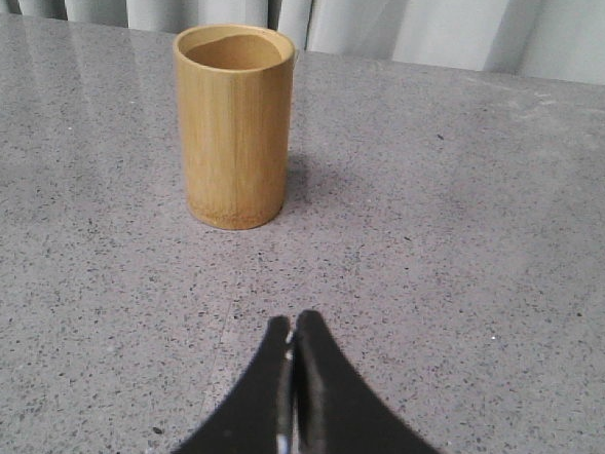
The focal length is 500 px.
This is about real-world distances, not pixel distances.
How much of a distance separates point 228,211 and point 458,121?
0.309m

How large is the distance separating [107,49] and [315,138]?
0.996 ft

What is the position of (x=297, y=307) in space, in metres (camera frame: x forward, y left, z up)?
(0.334, 0.003, -0.053)

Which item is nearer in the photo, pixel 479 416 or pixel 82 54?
pixel 479 416

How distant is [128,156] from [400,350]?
11.29 inches

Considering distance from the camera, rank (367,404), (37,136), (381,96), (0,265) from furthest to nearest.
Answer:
(381,96) → (37,136) → (0,265) → (367,404)

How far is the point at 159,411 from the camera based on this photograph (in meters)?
0.271

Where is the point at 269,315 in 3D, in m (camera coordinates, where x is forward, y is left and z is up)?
(0.327, 0.021, -0.057)

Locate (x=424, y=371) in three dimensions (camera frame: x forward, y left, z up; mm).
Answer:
(306, -73, -86)

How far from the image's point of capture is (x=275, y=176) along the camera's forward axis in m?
0.375

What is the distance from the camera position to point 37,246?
1.162 ft

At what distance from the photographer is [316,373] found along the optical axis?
3.44 inches

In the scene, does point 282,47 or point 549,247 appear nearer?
point 282,47

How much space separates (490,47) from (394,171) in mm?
292

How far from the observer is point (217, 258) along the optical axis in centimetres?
36.2

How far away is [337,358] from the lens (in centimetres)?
9.2

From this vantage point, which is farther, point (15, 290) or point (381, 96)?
point (381, 96)

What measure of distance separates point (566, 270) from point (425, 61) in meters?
0.403

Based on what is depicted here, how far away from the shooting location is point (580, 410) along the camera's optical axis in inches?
11.69

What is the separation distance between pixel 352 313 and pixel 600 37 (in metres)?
0.544

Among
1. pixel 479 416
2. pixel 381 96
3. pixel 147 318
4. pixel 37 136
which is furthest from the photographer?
pixel 381 96

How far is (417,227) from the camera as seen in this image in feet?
1.344

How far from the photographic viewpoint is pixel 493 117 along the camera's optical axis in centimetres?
57.1
